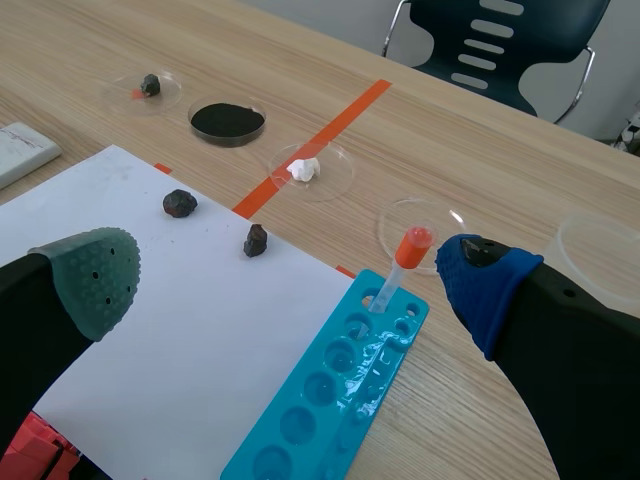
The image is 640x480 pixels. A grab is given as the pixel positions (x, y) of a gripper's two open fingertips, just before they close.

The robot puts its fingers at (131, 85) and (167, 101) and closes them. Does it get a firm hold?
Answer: Yes

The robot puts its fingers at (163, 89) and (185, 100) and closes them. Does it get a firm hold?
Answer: No

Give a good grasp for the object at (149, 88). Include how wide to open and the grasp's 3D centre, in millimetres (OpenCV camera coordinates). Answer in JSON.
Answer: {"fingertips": [[134, 84], [169, 98]], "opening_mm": 54, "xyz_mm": [-212, -178, 472]}

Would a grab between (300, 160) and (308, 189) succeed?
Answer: Yes

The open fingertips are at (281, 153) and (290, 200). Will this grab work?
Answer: No

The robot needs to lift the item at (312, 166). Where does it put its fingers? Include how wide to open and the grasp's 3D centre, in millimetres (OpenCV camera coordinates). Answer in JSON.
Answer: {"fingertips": [[277, 173], [328, 171]], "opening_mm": 54, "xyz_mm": [-24, -69, 414]}

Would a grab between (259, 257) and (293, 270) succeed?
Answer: No

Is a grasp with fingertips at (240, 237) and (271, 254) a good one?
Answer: Yes

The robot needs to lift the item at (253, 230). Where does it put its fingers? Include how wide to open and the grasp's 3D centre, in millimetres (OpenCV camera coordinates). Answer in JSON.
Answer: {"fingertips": [[238, 236], [276, 253]], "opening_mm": 39, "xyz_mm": [-61, 6, 347]}

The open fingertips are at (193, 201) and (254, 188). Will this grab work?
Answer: No

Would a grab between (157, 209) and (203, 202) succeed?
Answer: Yes

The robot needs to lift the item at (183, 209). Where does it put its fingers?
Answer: [[140, 216], [218, 198]]

